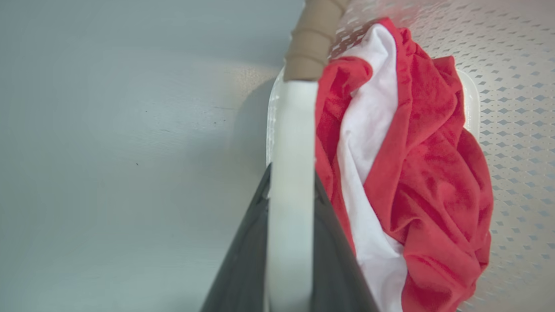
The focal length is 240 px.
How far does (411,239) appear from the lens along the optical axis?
132 mm

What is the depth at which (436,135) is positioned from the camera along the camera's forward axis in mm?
155

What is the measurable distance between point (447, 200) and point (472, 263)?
0.041m

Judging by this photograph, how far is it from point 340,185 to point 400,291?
7.9cm

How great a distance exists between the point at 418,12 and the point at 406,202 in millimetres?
124

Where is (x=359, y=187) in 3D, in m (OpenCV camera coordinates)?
(0.044, 0.017, 0.127)

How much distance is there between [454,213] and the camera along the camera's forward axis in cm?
14.5

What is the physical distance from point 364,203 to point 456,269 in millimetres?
73

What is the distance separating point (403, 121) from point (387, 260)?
0.081 m

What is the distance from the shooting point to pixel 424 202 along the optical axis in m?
0.138

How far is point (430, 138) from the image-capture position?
15.4 centimetres

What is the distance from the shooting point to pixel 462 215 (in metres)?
0.145

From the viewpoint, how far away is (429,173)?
14.4 centimetres

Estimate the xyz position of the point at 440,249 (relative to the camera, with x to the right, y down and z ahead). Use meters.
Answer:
(0.093, 0.053, 0.130)

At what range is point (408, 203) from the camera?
137mm

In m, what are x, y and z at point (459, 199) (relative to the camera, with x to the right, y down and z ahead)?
(0.117, 0.028, 0.146)

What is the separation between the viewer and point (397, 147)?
13.4 cm

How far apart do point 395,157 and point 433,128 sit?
0.128ft
